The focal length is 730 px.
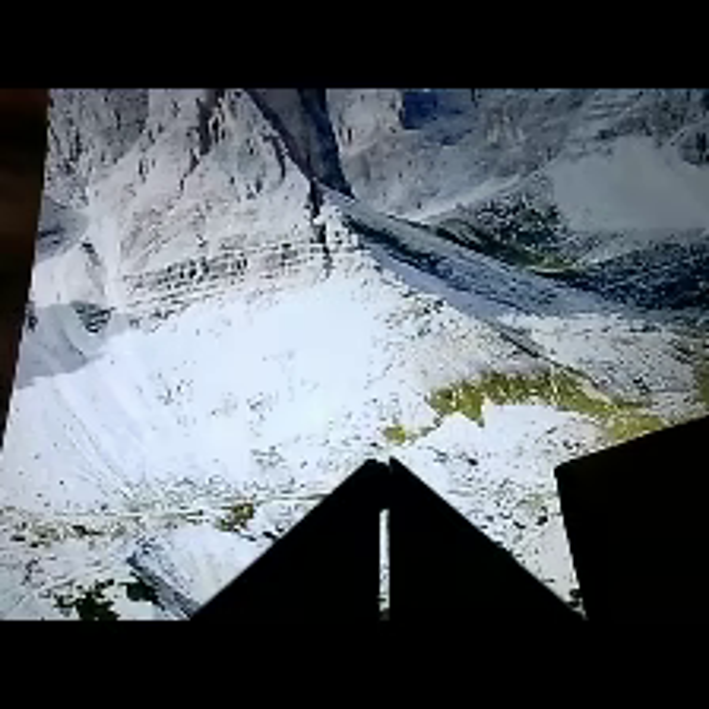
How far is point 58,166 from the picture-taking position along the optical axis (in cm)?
43.7

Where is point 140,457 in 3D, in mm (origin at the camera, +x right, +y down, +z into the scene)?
(-97, 37, 418)

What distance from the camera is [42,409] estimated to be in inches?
16.35

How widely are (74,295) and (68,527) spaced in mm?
134

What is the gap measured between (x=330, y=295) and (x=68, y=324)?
0.516ft

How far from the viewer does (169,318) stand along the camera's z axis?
0.434 m

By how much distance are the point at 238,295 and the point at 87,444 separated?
0.125 m

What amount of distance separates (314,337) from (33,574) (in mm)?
210

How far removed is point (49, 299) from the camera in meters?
0.427

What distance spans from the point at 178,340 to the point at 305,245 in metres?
0.099

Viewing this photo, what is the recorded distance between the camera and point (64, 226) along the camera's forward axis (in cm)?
43.3

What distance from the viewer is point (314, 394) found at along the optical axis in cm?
43.5

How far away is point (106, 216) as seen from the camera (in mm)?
437

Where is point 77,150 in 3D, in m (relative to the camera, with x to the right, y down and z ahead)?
(-0.140, -0.147, 0.440)

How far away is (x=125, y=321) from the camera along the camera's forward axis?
43.0 centimetres

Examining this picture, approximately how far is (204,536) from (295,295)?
0.505 feet

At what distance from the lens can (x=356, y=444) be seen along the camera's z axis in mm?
432

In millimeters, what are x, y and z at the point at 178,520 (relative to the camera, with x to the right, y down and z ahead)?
(-74, 73, 414)
